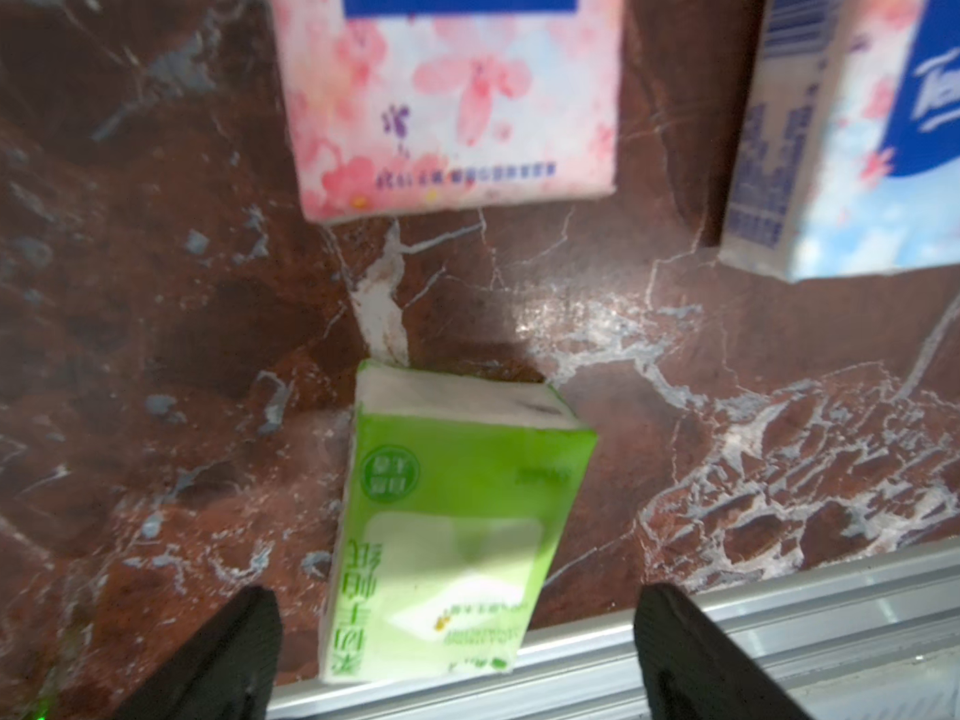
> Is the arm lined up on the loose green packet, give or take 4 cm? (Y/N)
Y
